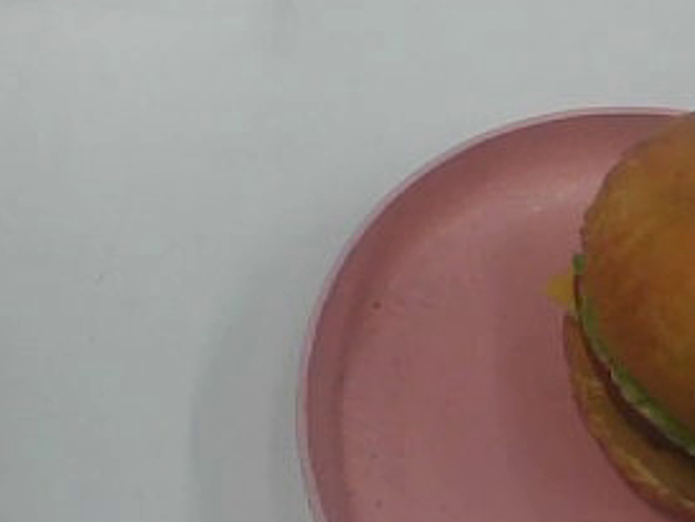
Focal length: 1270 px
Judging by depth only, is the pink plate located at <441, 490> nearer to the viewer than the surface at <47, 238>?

yes

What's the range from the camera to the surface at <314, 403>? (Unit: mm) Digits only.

381

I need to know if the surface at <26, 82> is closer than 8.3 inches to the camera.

no

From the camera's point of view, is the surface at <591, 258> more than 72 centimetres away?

no

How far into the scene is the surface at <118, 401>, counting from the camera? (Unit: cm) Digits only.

40.9

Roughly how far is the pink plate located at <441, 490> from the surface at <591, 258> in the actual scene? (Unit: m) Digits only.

0.085

